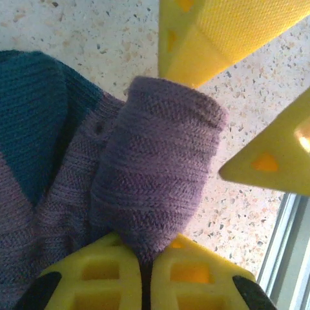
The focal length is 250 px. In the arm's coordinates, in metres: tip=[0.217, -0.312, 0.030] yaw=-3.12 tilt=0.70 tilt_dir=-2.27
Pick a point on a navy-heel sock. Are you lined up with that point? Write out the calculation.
Navy-heel sock: pixel (155, 174)
Spot straight below the gripper: (122, 232)
Error right in the picture: about -0.008 m (as if seen from straight overhead; perspective puts the point's pixel right of the landing spot)
Error up in the picture: about 0.028 m
Picture right, in the arm's axes = (cos(yaw), sin(yaw)) = (cos(-3.12), sin(-3.12)) = (-1.000, -0.022)
Picture up, in the arm's axes = (-sin(yaw), cos(yaw)) = (0.022, -1.000)
Move = error right * picture right + error up * picture up = -0.008 * (-1.000, -0.022) + 0.028 * (0.022, -1.000) = (0.009, -0.028) m
Target = tip + move = (0.217, -0.312) + (0.009, -0.028) = (0.226, -0.340) m
Distance to move = sqrt(0.009^2 + (-0.028)^2) = 0.029 m
Lined up (within 0.02 m)? 0.029 >= 0.02, so no
